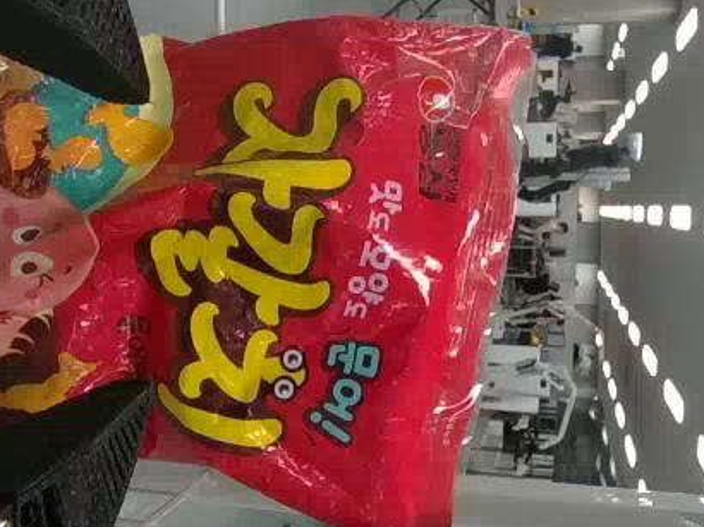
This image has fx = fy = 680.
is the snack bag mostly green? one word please no
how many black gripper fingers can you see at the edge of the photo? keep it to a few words two gripper fingers
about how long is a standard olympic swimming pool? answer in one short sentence an olympic swimming pool is 50 meters long.
the depth at the Jagalchi snack at pixel <297, 261>? In cm, please. No need to be exact. Digits only. 20
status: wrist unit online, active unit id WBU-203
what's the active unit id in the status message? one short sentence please the active unit id is WBU-203.
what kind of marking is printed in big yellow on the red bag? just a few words large korean lettering
i need the depth for the spot at pixel <265, 203>
In cm, please. No need to be exact. Digits only. 19
